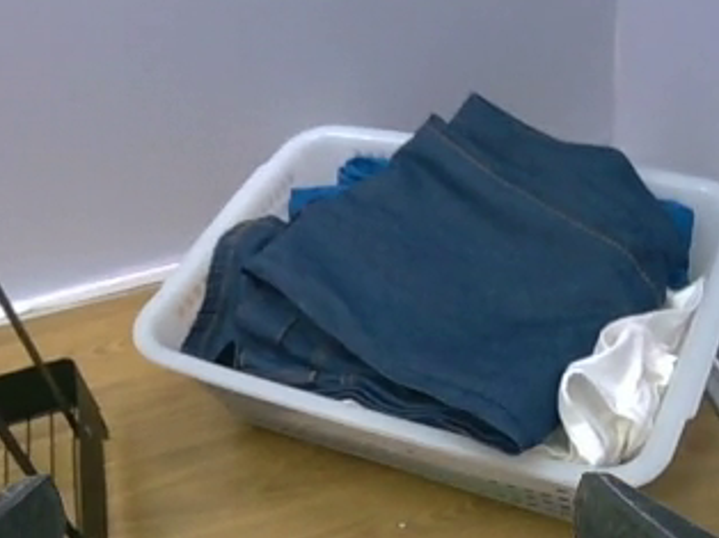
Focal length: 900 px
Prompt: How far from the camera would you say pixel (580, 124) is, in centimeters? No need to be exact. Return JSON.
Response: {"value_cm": 81}

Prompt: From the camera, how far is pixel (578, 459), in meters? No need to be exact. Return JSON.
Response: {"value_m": 0.46}

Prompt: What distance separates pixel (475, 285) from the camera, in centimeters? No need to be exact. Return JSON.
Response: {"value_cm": 57}

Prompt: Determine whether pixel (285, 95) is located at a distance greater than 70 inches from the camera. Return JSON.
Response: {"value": false}

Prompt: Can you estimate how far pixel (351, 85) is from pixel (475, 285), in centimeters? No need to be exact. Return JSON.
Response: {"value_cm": 25}

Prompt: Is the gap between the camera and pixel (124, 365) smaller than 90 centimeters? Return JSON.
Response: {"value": true}

